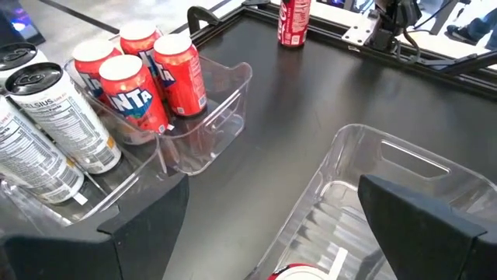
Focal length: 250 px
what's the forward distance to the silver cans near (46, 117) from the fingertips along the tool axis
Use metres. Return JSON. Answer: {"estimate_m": 0.170}
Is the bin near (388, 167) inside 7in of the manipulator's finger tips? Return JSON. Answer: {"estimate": false}
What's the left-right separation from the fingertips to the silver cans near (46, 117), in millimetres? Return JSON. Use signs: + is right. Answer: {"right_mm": -235}
